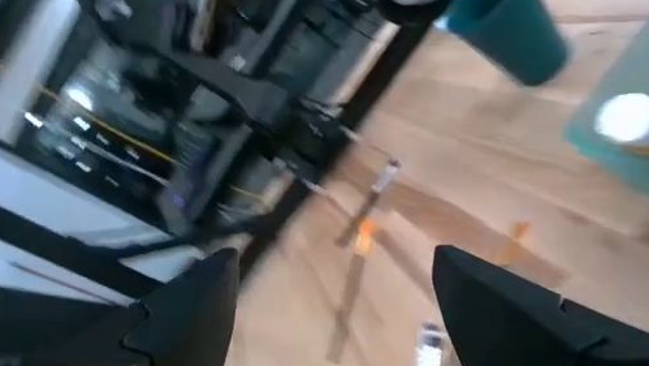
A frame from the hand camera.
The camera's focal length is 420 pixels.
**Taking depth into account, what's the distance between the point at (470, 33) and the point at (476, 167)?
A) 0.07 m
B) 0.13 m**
B) 0.13 m

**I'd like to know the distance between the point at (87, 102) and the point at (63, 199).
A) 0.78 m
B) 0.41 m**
A) 0.78 m

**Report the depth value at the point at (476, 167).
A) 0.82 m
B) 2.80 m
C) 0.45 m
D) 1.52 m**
C) 0.45 m

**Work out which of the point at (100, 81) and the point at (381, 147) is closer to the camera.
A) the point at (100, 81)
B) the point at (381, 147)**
B) the point at (381, 147)

